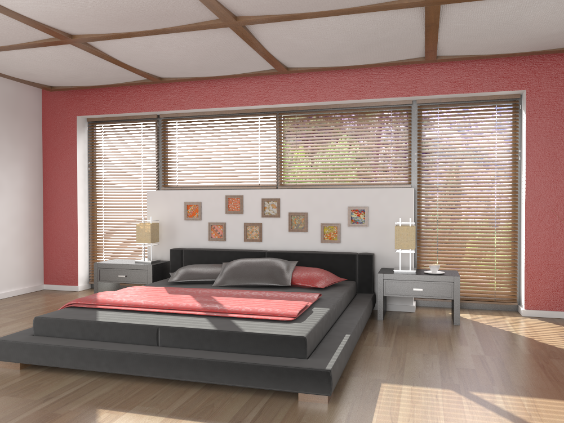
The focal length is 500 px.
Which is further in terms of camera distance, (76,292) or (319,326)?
(76,292)

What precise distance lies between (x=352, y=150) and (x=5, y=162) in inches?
151

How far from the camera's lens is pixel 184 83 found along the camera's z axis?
5.58 metres

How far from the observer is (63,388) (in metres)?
2.83

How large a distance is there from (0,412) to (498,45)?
424 cm

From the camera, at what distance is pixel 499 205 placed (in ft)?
16.2

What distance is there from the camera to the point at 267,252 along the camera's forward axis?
5.04 meters

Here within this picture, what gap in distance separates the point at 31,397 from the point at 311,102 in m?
3.68

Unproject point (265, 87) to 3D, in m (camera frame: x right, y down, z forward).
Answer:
(-0.17, -1.32, 5.32)

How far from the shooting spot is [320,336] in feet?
10.3

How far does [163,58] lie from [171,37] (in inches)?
18.9

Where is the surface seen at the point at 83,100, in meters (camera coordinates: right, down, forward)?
(-2.37, -1.32, 5.95)

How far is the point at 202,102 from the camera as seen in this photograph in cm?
553

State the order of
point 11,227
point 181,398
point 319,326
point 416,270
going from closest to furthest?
point 181,398 < point 319,326 < point 416,270 < point 11,227

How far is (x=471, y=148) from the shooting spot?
4.99 metres

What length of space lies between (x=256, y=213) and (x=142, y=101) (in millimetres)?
1910

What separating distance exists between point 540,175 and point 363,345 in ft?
7.86

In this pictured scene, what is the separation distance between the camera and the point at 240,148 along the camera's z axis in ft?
18.6

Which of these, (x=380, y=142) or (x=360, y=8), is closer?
(x=360, y=8)

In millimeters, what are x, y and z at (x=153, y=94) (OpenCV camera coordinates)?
(-1462, -1327, 5690)

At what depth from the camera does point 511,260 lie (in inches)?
191

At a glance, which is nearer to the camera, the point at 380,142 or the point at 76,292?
the point at 380,142

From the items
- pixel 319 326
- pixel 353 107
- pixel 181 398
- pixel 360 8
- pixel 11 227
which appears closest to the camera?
pixel 181 398
